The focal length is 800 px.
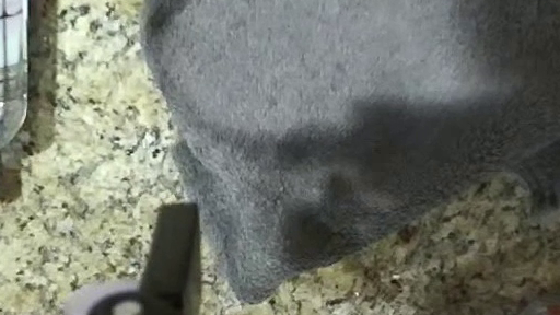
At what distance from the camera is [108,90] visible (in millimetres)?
457

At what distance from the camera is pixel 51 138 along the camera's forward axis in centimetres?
47.3

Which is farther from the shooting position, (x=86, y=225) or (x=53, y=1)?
(x=86, y=225)

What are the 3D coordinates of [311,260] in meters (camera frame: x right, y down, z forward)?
(0.016, 0.053, 0.410)

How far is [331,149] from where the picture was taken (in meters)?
0.403

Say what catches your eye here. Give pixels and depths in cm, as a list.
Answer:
- grey towel [398, 12]: 41.1 cm

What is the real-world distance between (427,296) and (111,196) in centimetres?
22.5

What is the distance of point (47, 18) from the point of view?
43.1cm

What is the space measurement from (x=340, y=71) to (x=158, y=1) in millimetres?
99

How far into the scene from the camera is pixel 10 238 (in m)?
0.513

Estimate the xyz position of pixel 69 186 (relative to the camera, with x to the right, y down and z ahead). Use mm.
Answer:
(-130, 18, 492)

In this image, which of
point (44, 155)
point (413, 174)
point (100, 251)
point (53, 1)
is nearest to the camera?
point (413, 174)

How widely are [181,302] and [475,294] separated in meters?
0.458

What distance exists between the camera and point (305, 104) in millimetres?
405

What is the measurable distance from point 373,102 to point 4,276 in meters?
0.282

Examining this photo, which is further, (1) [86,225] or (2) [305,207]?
(1) [86,225]

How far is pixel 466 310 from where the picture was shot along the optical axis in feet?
1.835

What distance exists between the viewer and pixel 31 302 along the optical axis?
1.784ft
